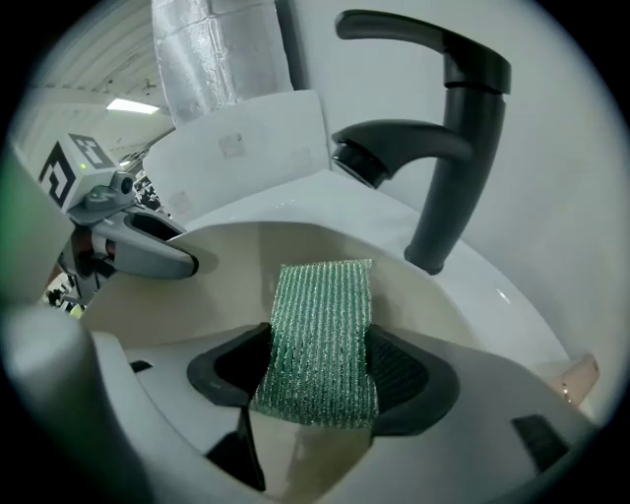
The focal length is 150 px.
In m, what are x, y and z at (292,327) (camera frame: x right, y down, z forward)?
(-0.017, 0.051, 0.095)

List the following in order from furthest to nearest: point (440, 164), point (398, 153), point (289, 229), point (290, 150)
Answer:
1. point (290, 150)
2. point (289, 229)
3. point (440, 164)
4. point (398, 153)

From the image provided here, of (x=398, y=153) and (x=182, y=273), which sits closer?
(x=398, y=153)

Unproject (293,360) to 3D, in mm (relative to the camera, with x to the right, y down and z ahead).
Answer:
(-14, 66, 79)

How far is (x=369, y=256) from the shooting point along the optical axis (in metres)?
0.13

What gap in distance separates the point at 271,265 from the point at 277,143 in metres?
0.35

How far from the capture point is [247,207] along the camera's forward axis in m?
0.31

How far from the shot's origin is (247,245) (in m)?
0.15

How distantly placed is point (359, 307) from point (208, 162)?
450 millimetres

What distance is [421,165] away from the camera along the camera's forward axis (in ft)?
0.57

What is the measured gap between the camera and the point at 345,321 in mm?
92

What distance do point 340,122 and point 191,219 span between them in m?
0.48

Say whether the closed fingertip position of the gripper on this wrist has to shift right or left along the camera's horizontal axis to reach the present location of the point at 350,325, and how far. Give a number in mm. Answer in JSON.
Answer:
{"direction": "right", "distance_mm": 29}

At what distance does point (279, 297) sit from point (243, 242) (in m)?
0.08

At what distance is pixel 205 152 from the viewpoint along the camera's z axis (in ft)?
0.91

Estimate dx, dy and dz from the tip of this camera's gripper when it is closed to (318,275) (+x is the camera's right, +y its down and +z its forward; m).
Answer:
(0.008, -0.036, 0.006)

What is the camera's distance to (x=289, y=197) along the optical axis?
301 mm

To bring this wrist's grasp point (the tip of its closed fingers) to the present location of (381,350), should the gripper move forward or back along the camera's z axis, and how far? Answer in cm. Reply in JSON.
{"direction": "back", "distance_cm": 4.2}

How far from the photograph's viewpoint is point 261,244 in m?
0.15

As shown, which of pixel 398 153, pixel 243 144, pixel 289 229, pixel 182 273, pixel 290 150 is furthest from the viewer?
pixel 290 150

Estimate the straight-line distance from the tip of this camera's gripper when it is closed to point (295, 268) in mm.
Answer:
44

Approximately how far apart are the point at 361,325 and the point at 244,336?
0.07 meters

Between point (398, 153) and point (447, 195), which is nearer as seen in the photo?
point (398, 153)

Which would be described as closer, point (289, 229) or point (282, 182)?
point (289, 229)

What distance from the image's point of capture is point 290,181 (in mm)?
365

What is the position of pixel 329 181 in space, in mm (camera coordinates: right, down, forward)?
(28, -162, 317)

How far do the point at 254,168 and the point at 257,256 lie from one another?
312 millimetres
